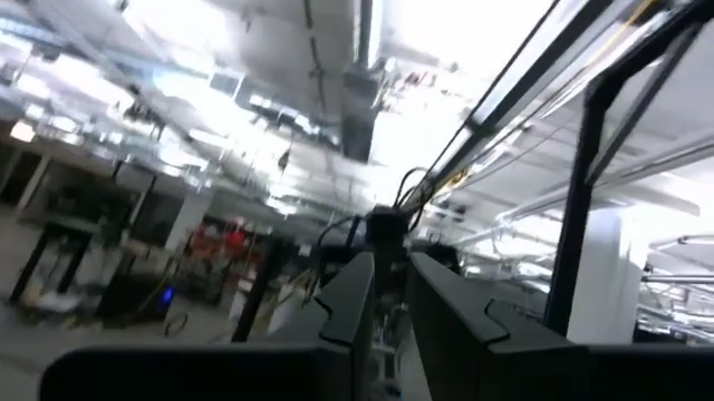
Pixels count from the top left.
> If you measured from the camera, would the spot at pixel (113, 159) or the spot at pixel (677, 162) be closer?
Closer: the spot at pixel (677, 162)
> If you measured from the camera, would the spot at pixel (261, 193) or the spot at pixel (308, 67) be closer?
Closer: the spot at pixel (308, 67)
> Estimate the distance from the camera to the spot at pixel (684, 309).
The spot at pixel (684, 309) sits about 4.5 m away.
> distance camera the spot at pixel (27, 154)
Roughly 4.5 m.
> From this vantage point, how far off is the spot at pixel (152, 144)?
That's 4.7 m.
